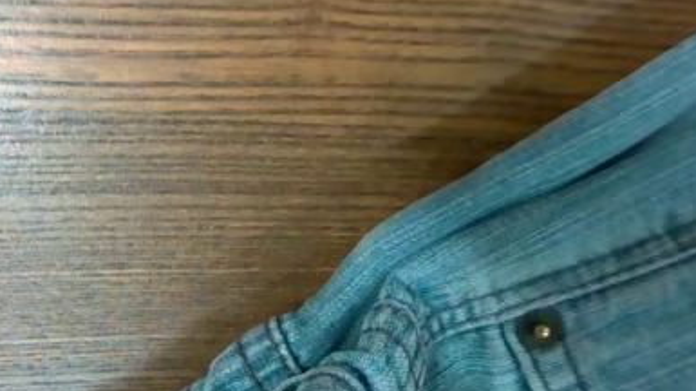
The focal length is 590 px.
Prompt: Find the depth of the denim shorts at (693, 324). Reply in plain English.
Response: Depth: 13.2 cm.

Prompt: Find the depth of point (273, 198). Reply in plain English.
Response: Depth: 12.8 cm.

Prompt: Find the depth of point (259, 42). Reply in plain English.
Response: Depth: 12.4 cm.

